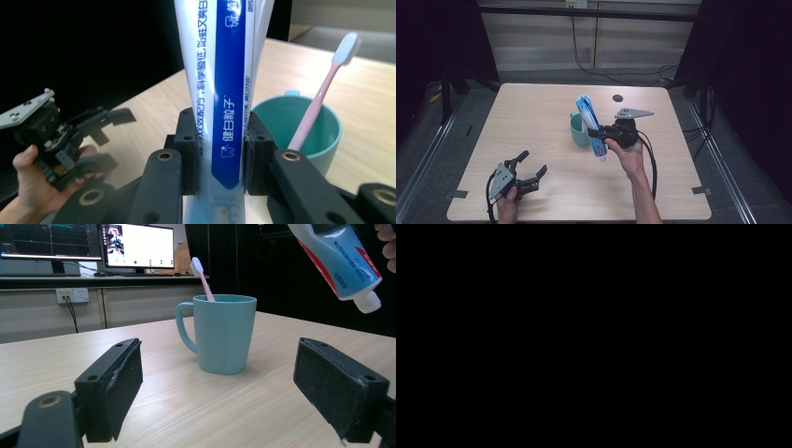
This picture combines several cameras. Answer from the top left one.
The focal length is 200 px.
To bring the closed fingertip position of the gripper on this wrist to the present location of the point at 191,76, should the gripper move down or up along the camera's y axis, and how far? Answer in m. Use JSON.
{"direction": "up", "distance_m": 0.021}

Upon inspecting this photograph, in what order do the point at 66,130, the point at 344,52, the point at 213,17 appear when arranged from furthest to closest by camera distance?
the point at 66,130 > the point at 344,52 > the point at 213,17

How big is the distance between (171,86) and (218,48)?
17.54 inches

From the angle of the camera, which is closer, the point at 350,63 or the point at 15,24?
the point at 350,63

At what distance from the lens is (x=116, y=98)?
90.3 centimetres

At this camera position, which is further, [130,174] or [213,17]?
[130,174]

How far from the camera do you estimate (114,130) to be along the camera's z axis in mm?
439

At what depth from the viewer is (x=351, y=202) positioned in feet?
0.200

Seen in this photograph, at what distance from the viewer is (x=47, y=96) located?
256mm

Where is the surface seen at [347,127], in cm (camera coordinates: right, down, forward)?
(21.7, 2.3, 29.1)

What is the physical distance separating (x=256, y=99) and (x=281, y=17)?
1066 mm

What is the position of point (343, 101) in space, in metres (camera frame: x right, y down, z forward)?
(0.238, -0.017, 0.329)

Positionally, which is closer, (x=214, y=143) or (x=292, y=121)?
(x=214, y=143)

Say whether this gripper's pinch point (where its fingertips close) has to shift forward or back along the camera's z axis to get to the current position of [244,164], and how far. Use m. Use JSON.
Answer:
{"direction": "back", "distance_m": 0.029}

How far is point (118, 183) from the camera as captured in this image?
32.5cm

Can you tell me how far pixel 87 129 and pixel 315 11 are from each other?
61.05 inches

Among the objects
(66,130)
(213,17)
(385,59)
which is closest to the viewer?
(213,17)

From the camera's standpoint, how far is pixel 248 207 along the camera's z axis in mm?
244

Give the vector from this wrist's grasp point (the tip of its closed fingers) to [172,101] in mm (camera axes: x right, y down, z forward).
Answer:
(-64, -30, 349)

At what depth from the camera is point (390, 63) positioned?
1.189m

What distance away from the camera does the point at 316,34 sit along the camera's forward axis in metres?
1.650

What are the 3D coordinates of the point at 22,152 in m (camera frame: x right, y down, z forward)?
(-0.214, 0.050, 0.246)

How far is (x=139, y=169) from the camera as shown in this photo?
335 millimetres

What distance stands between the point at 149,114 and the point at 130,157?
11.6cm

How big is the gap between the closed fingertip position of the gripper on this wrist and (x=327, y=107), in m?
0.145

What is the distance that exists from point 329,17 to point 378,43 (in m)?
0.416
